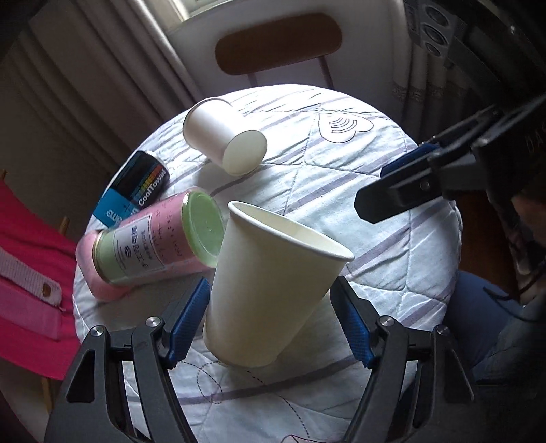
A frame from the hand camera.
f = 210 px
1. Which is further into the scene, the white paper cup at pixel 270,290 or the quilted round table at pixel 392,239?
the quilted round table
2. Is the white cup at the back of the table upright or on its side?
On its side.
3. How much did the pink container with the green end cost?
The photo can't tell me that.
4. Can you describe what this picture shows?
A gripper's jaws are around a pale cup above a round table with a quilted cover, where other containers are lying and another gripper reaches in from the right.
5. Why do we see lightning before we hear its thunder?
Light travels through air much faster than sound does.
6. I'm wondering how far the quilted round table at pixel 392,239 is from the white paper cup at pixel 270,290.
105 millimetres
